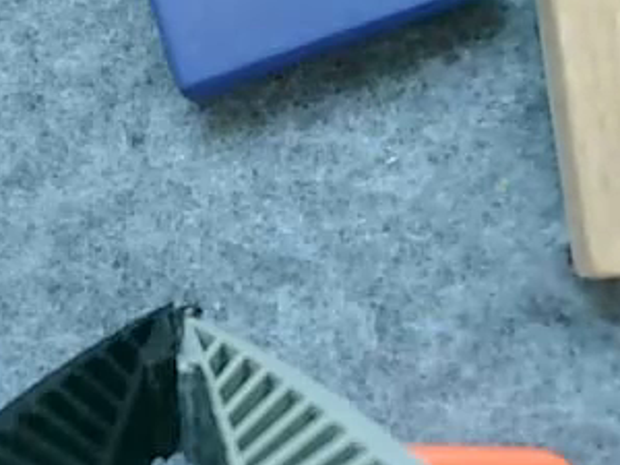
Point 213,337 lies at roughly 11.6 centimetres from the camera.
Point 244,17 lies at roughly 12.3 centimetres from the camera.
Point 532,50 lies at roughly 13.1 centimetres from the camera.
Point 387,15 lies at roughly 12.2 centimetres from the camera.
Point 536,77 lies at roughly 13.1 centimetres from the camera.
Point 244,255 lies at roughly 13.2 centimetres from the camera.
